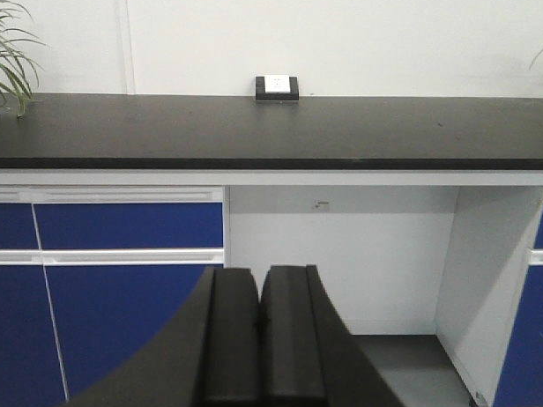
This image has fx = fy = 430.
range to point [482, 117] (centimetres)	122.1
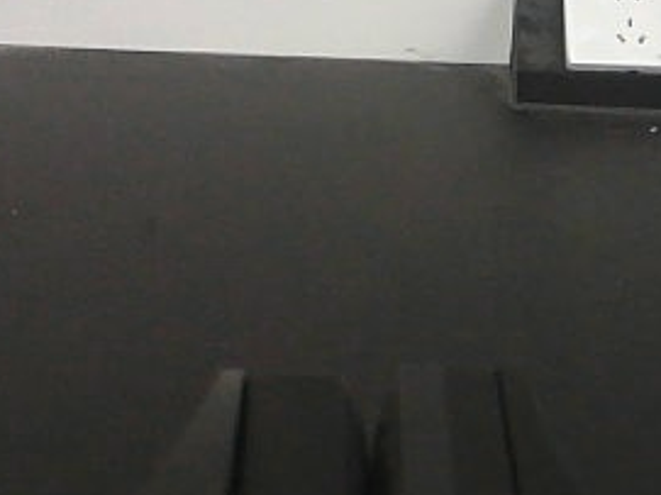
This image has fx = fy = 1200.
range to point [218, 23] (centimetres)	85.2
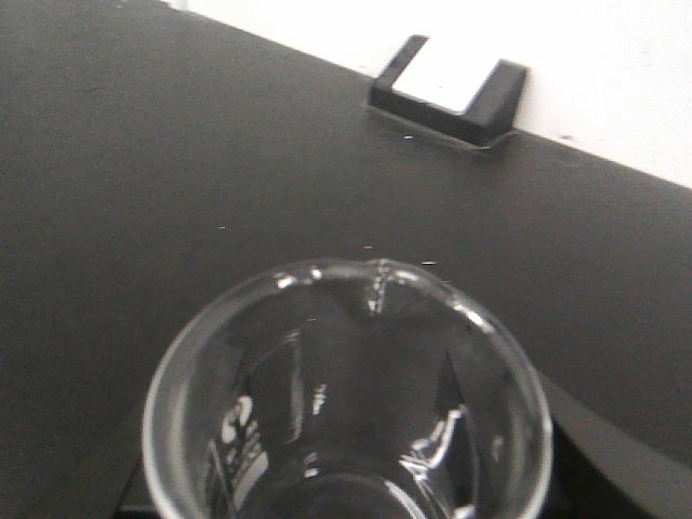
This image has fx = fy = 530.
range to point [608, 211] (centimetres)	51.8
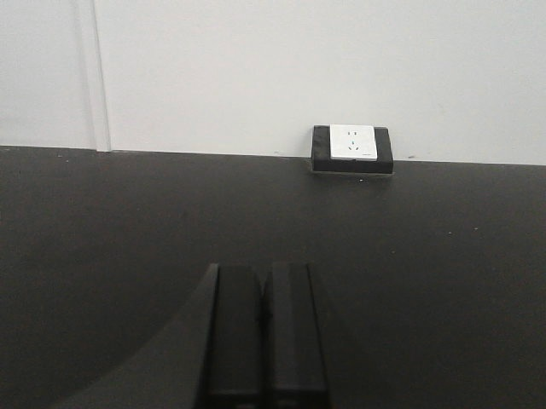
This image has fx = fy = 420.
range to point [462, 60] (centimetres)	77.6
